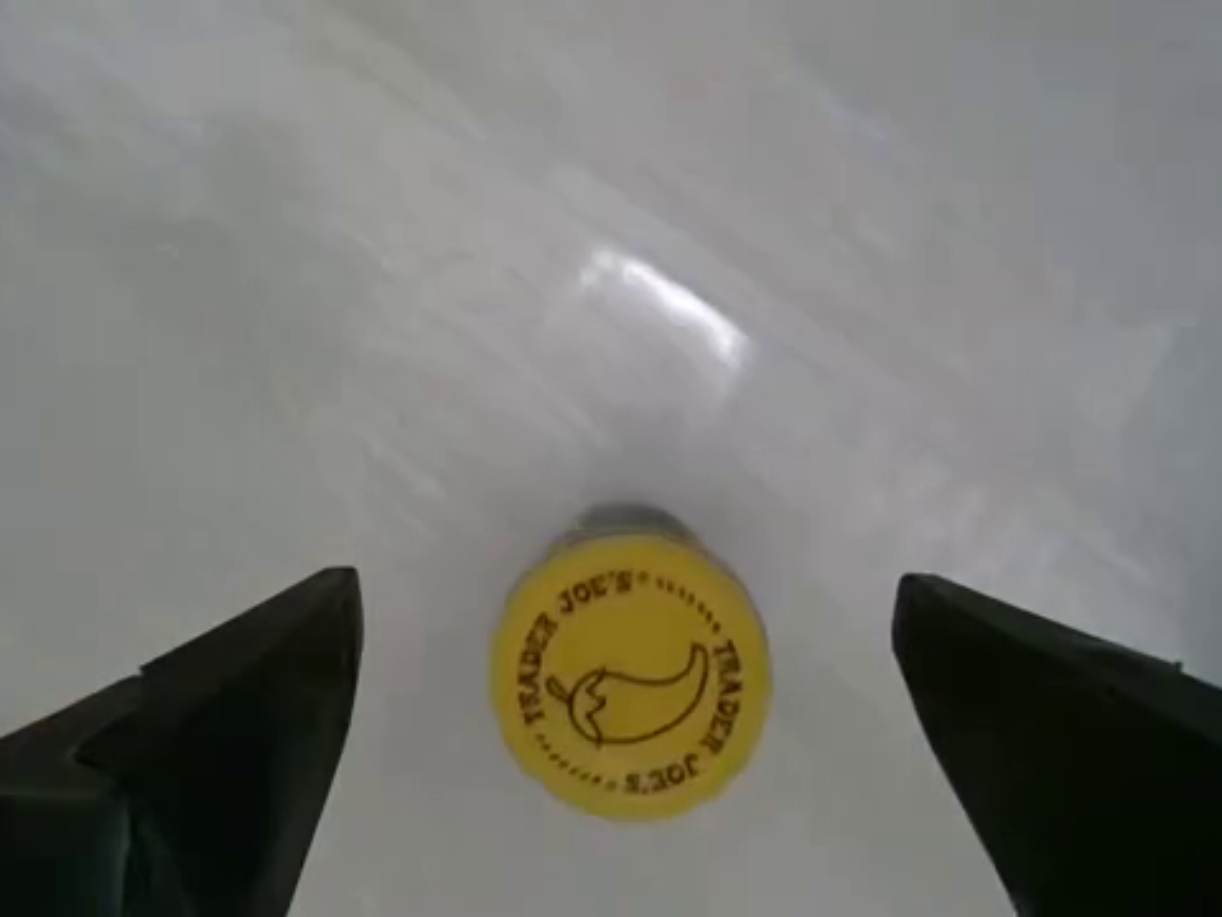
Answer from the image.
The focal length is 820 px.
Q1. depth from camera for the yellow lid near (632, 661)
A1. ~5.2 inches

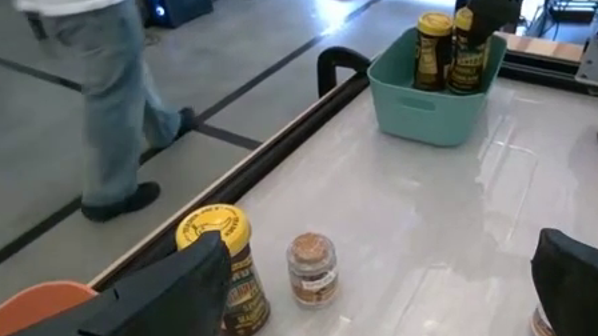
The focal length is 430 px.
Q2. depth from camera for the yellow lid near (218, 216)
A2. ~12.1 inches

